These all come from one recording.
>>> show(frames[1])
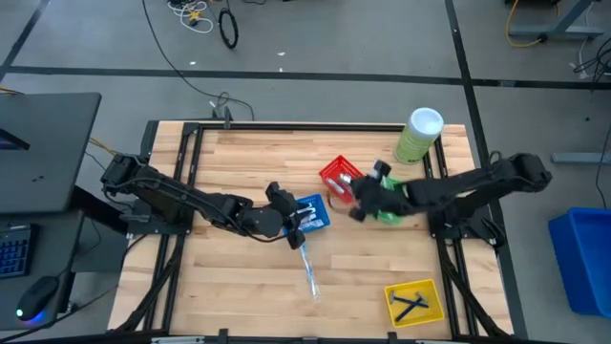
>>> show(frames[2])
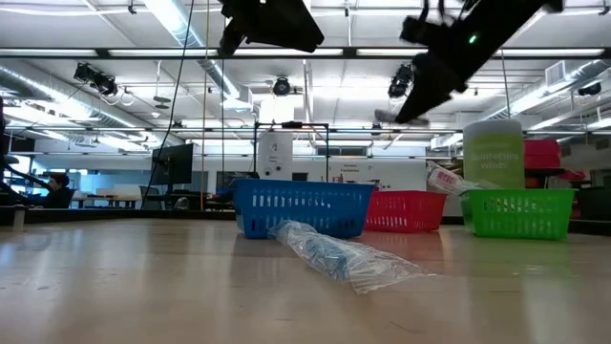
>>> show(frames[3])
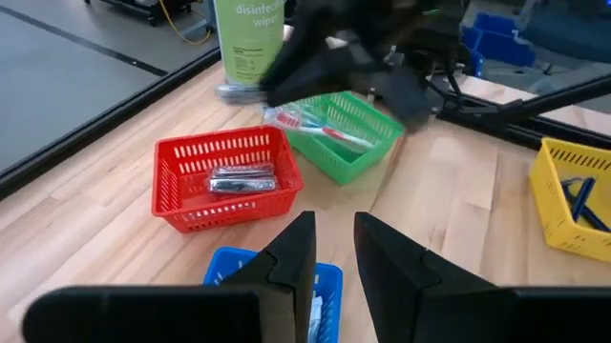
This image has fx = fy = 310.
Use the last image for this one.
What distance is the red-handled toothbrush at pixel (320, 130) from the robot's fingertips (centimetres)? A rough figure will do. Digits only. 29
